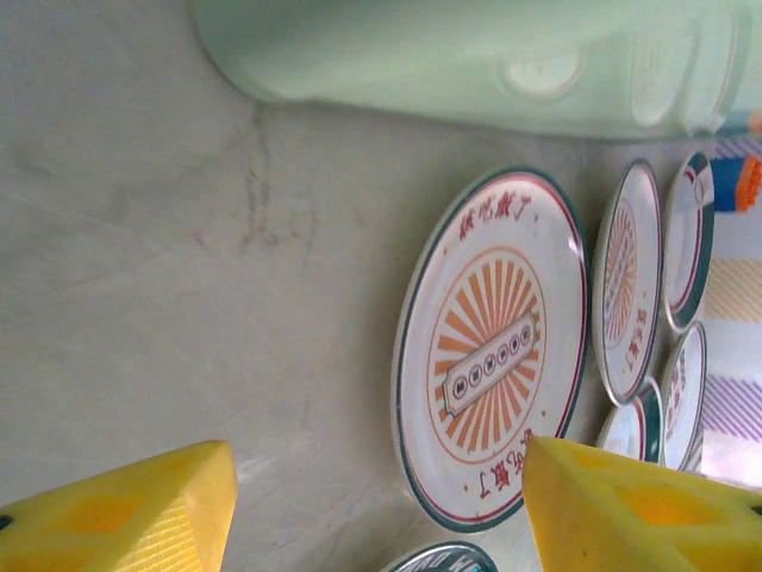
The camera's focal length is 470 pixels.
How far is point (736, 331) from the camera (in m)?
0.655
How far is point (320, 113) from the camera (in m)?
0.159
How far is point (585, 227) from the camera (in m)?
0.318
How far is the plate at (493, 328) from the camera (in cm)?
21.9
